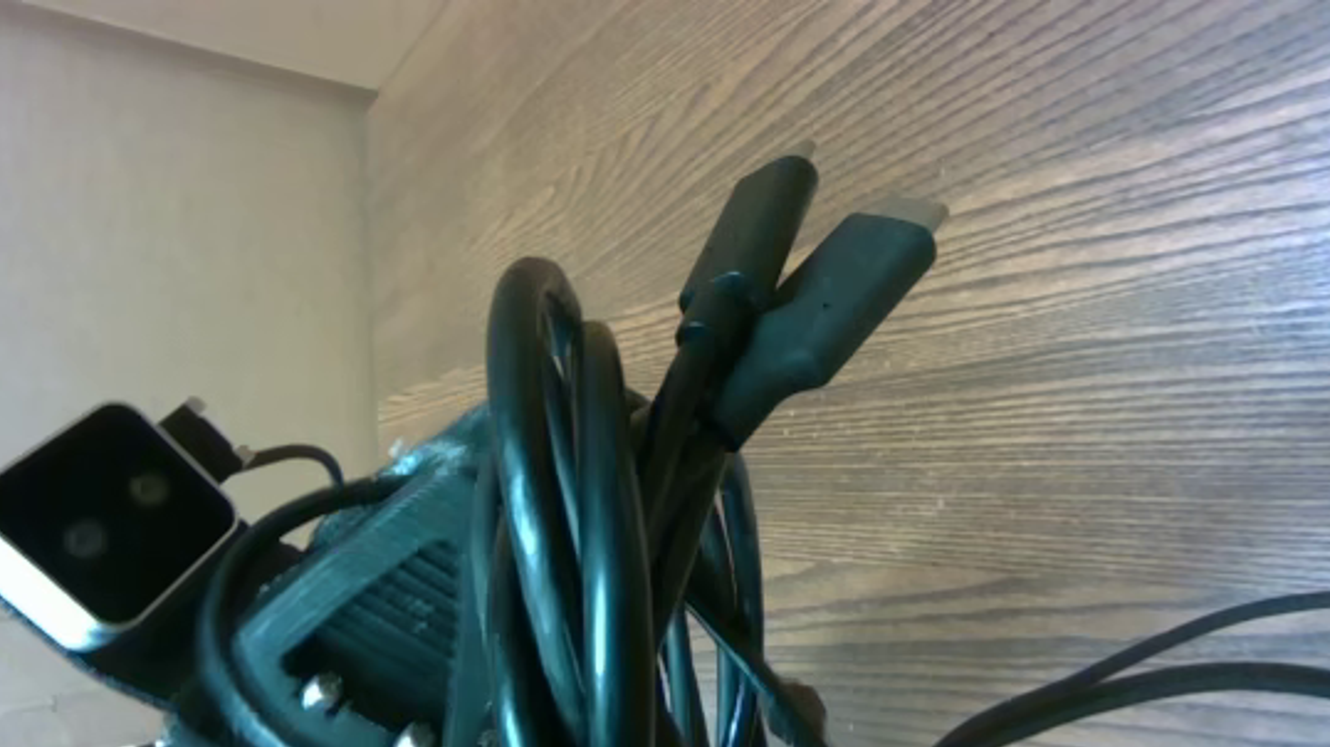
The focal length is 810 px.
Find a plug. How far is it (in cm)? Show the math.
Pixel: (871, 260)
Opposite edges: (786, 283), (858, 346)
Apparent span = √((858 − 786)² + (346 − 283)²) = 96 px
Real span ≈ 1.2 cm
Depth = focal length × real span / apparent span = 810 × 1.2 / 96 = 10.1 cm
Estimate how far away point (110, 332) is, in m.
0.868
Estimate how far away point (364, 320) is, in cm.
101.7
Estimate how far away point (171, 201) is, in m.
0.910
